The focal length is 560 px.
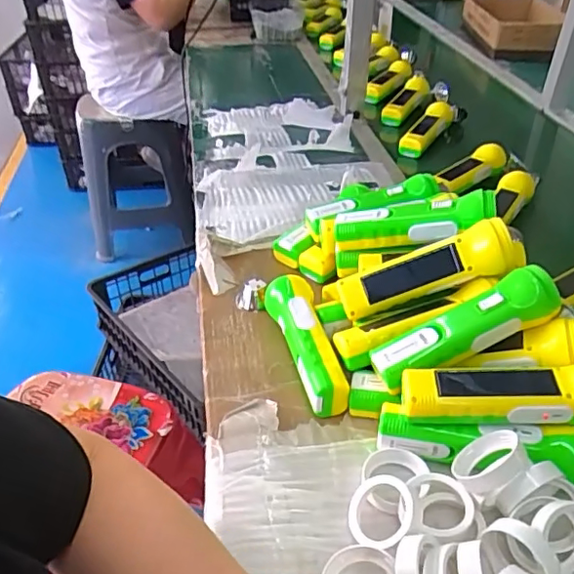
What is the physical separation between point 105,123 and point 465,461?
131.3 centimetres

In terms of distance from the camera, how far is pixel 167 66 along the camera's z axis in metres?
1.342

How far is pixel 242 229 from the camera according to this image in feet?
2.394

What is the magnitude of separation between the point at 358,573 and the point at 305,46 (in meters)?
1.071

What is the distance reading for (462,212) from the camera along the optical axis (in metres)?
0.531

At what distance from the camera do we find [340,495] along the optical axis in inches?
16.44

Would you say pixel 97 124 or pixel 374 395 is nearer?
pixel 374 395

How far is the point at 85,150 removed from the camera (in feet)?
5.035

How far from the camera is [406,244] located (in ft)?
1.810

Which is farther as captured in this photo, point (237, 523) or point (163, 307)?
point (163, 307)

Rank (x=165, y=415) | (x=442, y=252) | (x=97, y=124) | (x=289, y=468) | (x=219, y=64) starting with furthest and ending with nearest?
1. (x=97, y=124)
2. (x=219, y=64)
3. (x=165, y=415)
4. (x=442, y=252)
5. (x=289, y=468)

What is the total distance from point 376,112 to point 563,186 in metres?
0.343

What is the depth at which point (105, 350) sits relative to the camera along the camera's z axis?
142.9 centimetres

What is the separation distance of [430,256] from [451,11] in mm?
1145

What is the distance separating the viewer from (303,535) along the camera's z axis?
390 mm

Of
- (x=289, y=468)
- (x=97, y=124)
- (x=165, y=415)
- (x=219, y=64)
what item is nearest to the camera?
(x=289, y=468)

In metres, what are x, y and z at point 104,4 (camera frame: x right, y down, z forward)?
(-0.342, -0.527, 1.126)

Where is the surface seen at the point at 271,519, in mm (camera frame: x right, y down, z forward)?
(-12, 174, 402)

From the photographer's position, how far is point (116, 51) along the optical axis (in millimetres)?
1262

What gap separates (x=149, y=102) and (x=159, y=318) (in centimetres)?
52.3

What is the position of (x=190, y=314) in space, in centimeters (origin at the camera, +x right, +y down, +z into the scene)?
(-25.4, 7.7, 148.5)

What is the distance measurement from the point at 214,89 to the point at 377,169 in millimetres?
577

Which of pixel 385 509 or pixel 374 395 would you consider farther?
pixel 374 395
